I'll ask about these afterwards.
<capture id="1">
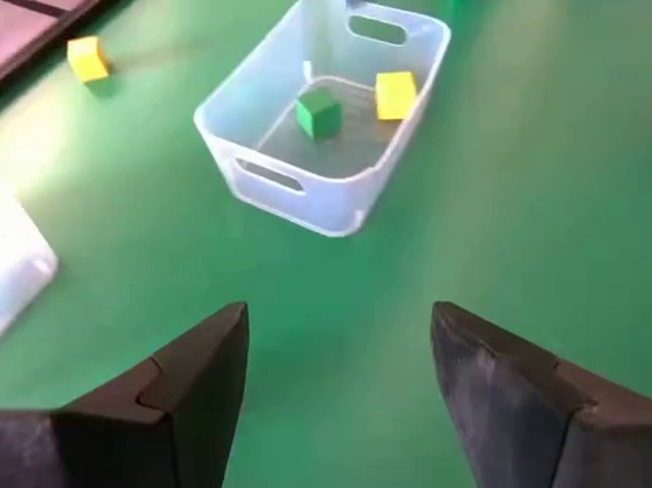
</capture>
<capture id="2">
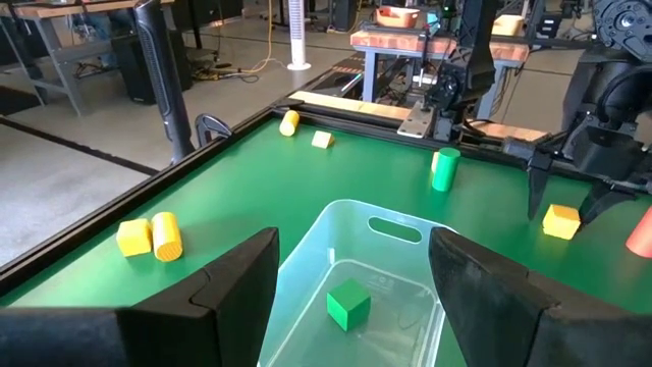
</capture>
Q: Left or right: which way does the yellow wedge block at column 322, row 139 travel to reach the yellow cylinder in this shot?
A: Left
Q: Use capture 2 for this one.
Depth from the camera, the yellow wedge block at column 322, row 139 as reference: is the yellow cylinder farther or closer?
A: Closer
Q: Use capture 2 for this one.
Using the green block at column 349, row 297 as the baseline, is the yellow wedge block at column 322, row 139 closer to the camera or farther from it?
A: Farther
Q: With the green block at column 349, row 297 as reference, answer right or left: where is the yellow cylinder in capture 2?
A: Left
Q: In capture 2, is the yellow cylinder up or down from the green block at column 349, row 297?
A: Up
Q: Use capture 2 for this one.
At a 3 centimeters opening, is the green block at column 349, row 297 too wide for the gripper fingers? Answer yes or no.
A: Yes
